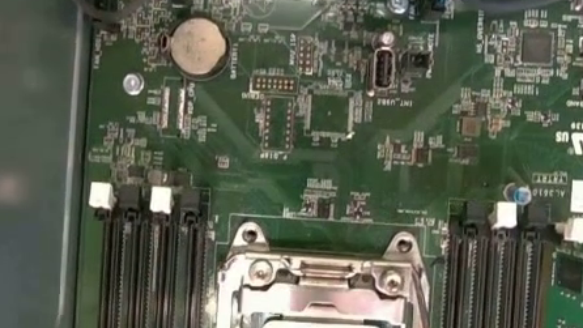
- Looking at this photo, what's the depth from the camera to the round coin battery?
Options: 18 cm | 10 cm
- 18 cm
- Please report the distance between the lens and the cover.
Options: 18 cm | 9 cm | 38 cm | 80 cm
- 18 cm
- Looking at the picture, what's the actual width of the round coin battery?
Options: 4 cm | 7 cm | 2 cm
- 2 cm
